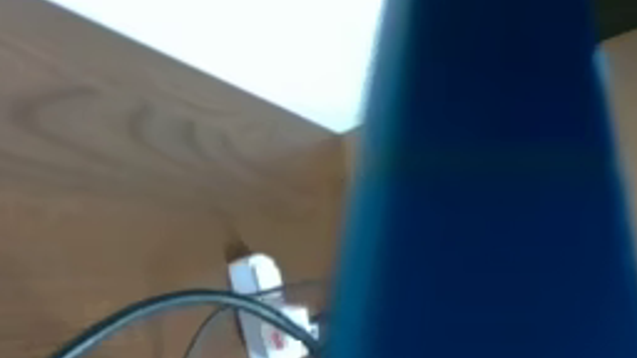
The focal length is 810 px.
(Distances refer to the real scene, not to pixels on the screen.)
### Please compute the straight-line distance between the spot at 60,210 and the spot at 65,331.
3.5 inches

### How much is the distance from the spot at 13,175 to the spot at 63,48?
5.5 inches

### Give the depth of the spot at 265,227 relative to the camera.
36.3 inches

